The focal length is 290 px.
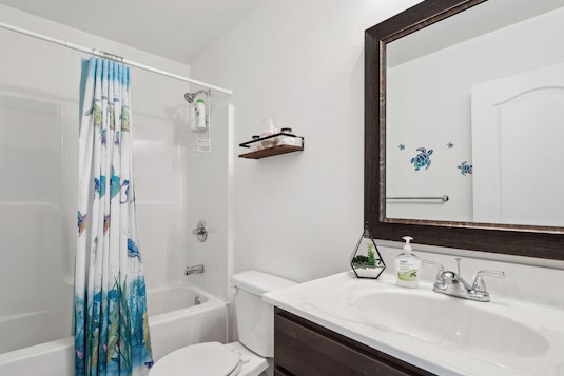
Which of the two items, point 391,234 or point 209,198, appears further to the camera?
point 209,198

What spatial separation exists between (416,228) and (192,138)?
6.70 ft

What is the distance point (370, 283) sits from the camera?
1037 mm

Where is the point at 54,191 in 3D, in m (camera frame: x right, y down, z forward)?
(-1.61, 0.03, 2.03)

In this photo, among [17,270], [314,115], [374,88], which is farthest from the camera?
[17,270]

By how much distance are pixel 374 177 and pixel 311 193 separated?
14.9 inches

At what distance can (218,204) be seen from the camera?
2.13m

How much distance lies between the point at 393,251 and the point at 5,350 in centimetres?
237

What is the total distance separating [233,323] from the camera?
1.91 m

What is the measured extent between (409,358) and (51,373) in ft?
5.26

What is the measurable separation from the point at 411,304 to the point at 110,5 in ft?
7.78

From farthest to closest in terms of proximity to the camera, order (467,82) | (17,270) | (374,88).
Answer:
(17,270)
(374,88)
(467,82)

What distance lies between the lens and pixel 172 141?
2.59 m

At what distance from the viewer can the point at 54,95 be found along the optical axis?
2060 millimetres

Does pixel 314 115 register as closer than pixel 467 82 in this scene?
No

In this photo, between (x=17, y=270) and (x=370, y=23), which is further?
(x=17, y=270)

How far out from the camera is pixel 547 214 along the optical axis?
2.69 ft

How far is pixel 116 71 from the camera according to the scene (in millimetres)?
1595

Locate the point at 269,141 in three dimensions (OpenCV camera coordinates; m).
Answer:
(-0.07, -0.24, 1.54)

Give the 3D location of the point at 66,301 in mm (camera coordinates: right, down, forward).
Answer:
(-1532, 813, 2021)

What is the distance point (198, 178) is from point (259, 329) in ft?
4.56

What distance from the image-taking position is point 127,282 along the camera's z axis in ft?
4.95

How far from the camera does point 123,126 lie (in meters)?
1.58
